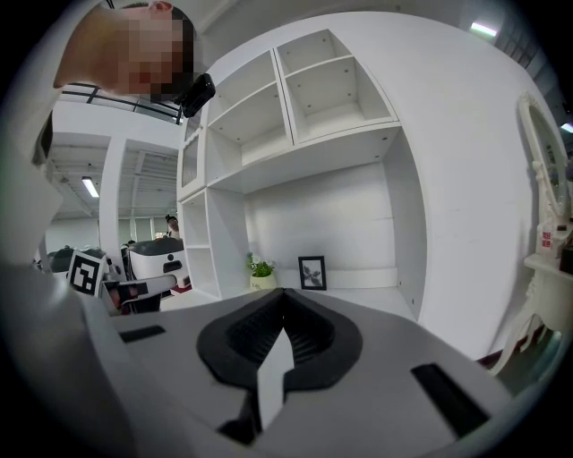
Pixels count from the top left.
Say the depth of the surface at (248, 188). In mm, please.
634 millimeters
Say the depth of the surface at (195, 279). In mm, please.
632 millimeters
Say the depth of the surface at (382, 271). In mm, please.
446 millimeters
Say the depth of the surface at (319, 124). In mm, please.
531 millimeters
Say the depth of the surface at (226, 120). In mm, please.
505 millimeters
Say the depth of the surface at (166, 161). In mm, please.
1759 millimeters
